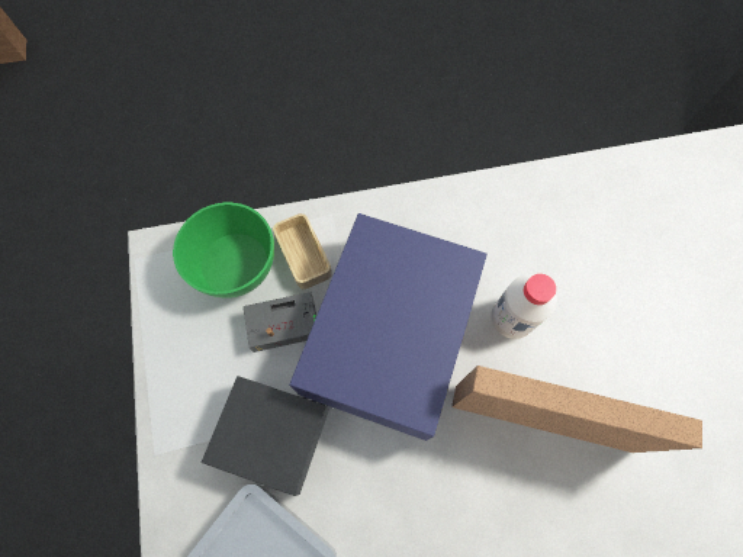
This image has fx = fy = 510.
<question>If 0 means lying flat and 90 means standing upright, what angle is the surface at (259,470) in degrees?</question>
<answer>Approximately 0°</answer>
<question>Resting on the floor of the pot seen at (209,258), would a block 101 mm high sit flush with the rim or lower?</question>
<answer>No</answer>
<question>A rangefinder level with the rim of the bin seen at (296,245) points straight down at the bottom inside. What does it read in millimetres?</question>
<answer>Approximately 21 mm</answer>
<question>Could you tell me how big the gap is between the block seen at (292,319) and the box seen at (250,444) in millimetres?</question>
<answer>Approximately 35 mm</answer>
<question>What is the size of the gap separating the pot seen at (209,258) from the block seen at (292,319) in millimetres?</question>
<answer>Approximately 13 mm</answer>
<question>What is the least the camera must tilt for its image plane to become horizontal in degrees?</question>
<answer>Approximately 20°</answer>
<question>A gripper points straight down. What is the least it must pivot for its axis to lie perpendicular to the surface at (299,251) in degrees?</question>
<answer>Approximately 0°</answer>
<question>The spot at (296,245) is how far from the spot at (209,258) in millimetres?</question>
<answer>Approximately 110 mm</answer>
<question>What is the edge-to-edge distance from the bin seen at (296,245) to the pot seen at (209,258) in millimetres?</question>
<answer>Approximately 7 mm</answer>
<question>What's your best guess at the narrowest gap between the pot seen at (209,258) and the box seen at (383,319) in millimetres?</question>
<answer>Approximately 78 mm</answer>
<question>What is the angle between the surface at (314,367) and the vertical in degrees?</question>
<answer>Approximately 90°</answer>
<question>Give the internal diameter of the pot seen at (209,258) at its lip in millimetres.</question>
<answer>Approximately 110 mm</answer>
